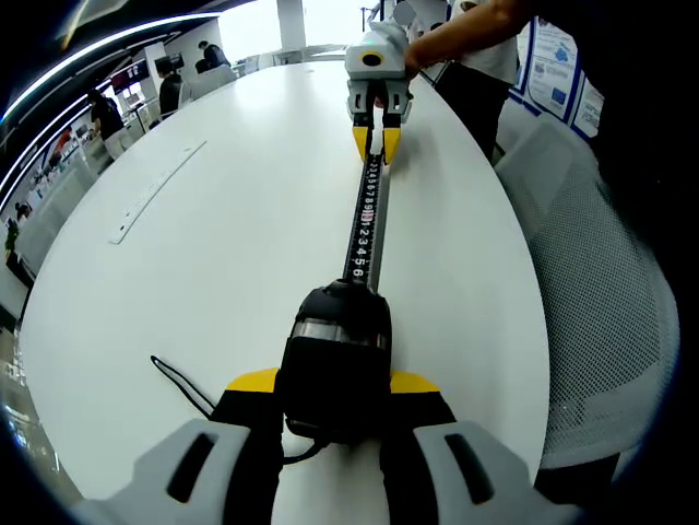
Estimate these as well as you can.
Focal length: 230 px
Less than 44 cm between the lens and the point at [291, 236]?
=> Yes
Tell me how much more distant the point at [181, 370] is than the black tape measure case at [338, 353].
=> 6.8 cm.
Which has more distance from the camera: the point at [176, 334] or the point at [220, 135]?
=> My answer is the point at [220, 135].
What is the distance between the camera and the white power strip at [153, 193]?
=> Somewhere near 29.8 cm.
